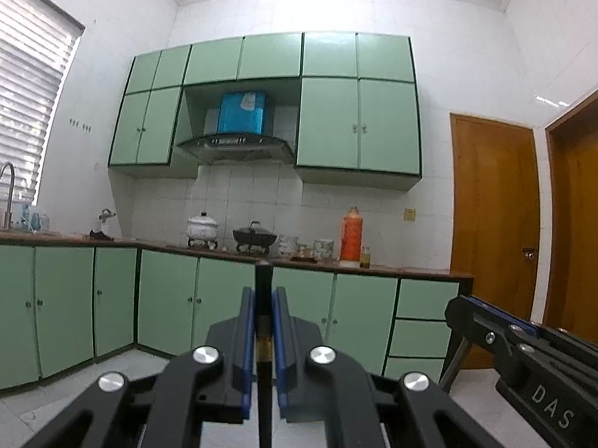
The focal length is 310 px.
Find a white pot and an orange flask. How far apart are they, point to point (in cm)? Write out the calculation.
White pot: at (203, 225), depth: about 210.0 cm
Orange flask: at (351, 234), depth: about 169.4 cm
Offset across the image: about 92.5 cm
Depth offset = 210.0 - 169.4 = 40.6 cm
Straight-line distance = sqrt(offset across the image^2 + depth offset^2) = sqrt(92.5^2 + 40.6^2) = 101.0 cm
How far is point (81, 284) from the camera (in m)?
1.457
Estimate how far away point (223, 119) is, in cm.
218.5
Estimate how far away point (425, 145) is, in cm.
206.5
